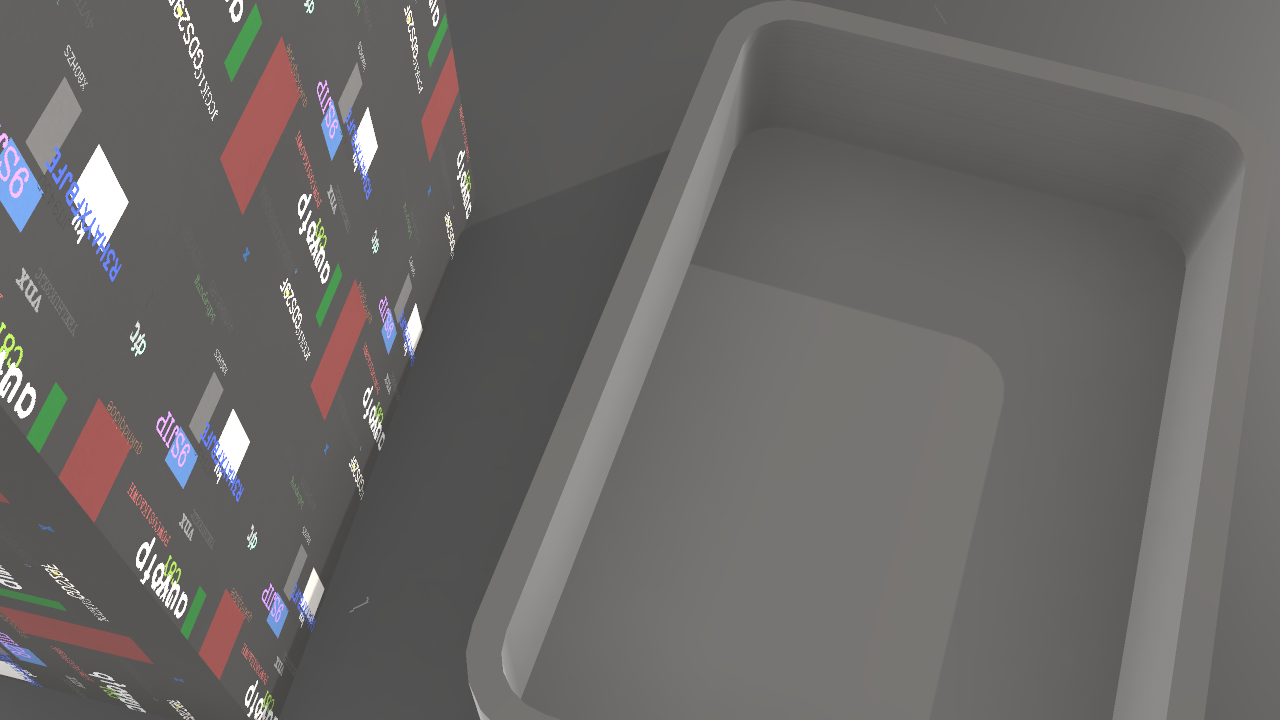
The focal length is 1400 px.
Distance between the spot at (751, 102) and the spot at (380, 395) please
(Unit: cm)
13.5

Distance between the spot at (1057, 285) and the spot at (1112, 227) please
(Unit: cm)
2.7

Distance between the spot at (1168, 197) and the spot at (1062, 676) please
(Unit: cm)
13.9

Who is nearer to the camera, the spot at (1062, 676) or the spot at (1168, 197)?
spot at (1062, 676)

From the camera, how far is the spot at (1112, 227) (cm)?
39.1

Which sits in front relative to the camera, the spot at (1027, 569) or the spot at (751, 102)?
spot at (1027, 569)

